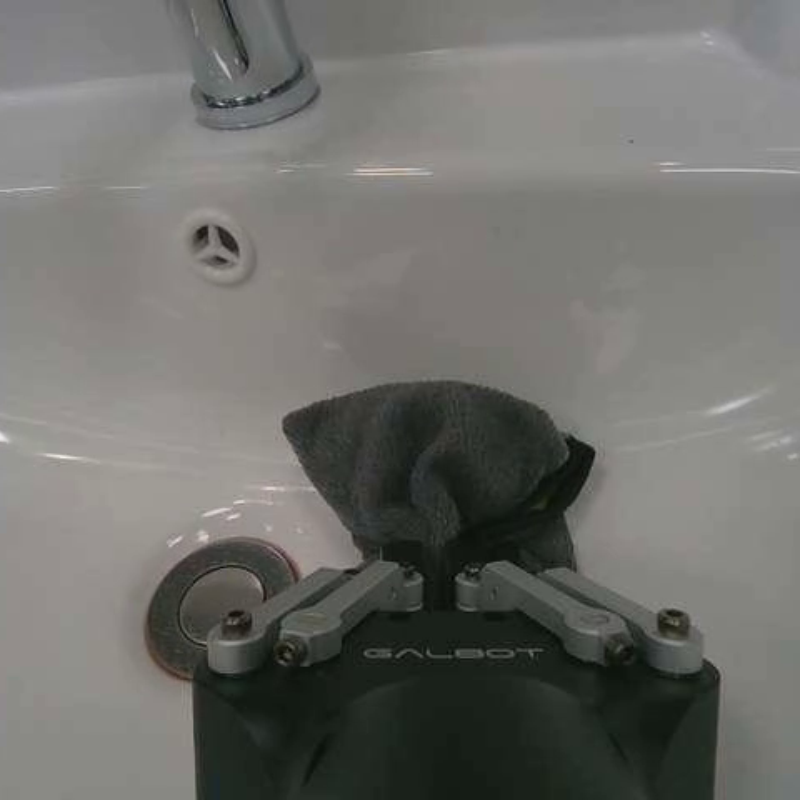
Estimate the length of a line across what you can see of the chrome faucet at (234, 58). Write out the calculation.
Real size ≈ 4.1 cm
Edges: (191, 69), (297, 43)
Size in the image = sqrt((297 - 191)^2 + (69 - 43)^2) = 109 px
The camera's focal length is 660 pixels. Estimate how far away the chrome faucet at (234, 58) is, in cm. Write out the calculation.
Depth = focal length * real size / size in the image = 660 * 4.1 / 109 = 24.8 cm
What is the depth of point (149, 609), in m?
0.255
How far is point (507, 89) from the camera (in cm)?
24.3
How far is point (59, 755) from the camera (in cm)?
22.3
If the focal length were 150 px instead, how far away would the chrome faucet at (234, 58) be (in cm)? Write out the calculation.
Depth = focal length * real size / size in the image = 150 * 4.1 / 109 = 5.6 cm
